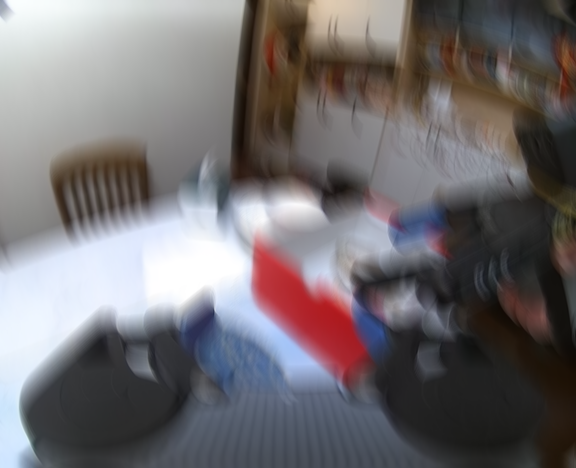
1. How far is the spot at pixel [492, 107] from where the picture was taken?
1.35 m
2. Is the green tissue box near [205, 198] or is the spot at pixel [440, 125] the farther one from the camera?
The spot at pixel [440, 125]
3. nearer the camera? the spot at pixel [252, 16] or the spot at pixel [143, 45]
The spot at pixel [143, 45]
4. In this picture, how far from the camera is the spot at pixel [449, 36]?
1.24 m
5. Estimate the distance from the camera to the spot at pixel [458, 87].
1.50 m
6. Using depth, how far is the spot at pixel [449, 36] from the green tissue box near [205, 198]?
2.05 m
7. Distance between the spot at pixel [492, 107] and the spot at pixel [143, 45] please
2.18 m
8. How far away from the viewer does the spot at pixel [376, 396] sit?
0.06 m
